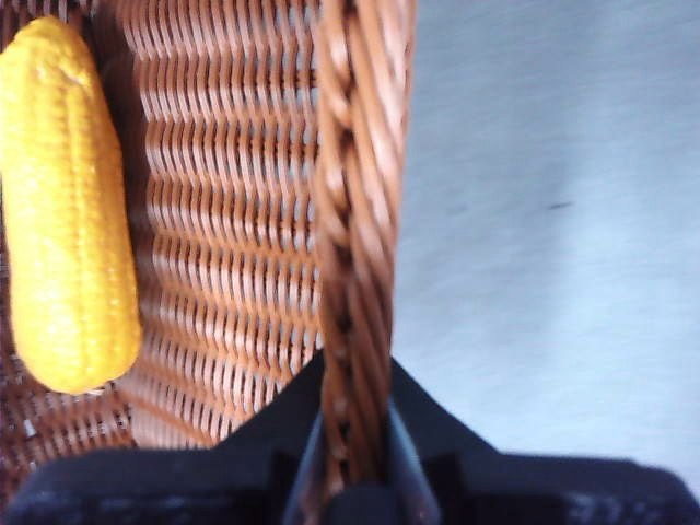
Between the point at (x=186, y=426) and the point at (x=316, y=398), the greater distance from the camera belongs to the point at (x=186, y=426).
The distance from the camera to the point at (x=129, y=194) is 20.6 centimeters.
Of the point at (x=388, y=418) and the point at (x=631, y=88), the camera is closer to the point at (x=388, y=418).
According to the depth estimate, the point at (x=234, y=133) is 17.4 centimeters from the camera.
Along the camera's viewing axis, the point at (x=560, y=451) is 27.6 centimeters out.
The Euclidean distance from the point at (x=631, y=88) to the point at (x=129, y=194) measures 24.0 centimeters.
